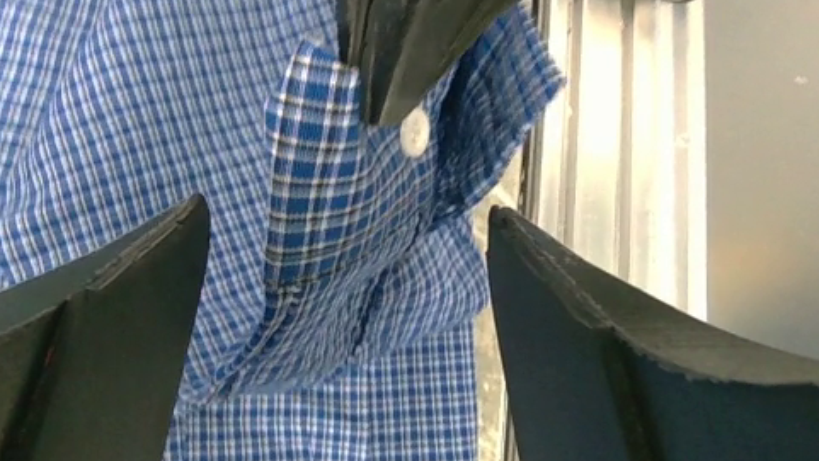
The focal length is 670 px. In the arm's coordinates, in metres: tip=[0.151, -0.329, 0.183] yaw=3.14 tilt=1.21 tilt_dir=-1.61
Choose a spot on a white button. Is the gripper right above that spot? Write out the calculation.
White button: pixel (414, 136)
Going straight down, the gripper lands at: (345, 219)
Offset right in the picture ≈ 0.015 m
Offset up in the picture ≈ 0.019 m
Picture right, in the arm's axes = (cos(yaw), sin(yaw)) = (cos(3.14), sin(3.14)) = (-1.000, 0.002)
Picture up, in the arm's axes = (-sin(yaw), cos(yaw)) = (-0.002, -1.000)
Move = offset right × picture right + offset up × picture up = 0.015 × (-1.000, 0.002) + 0.019 × (-0.002, -1.000) = (-0.015, -0.019) m
Target = tip + move = (0.151, -0.329) + (-0.015, -0.019) = (0.136, -0.348) m
Distance to move = √((-0.015)² + (-0.019)²) = 0.024 m
Lined up (within 0.02 m)? 0.024 ≥ 0.02, so no
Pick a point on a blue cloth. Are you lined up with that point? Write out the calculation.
Blue cloth: pixel (120, 43)
Going straight down, the gripper lands at: (345, 219)
Offset right in the picture ≈ -0.093 m
Offset up in the picture ≈ 0.098 m
Picture right, in the arm's axes = (cos(yaw), sin(yaw)) = (cos(3.14), sin(3.14)) = (-1.000, 0.002)
Picture up, in the arm's axes = (-sin(yaw), cos(yaw)) = (-0.002, -1.000)
Move = offset right × picture right + offset up × picture up = -0.093 × (-1.000, 0.002) + 0.098 × (-0.002, -1.000) = (0.093, -0.098) m
Target = tip + move = (0.151, -0.329) + (0.093, -0.098) = (0.244, -0.427) m
Distance to move = √(0.093² + (-0.098)²) = 0.135 m
Lined up (within 0.02 m)? 0.135 ≥ 0.02, so no
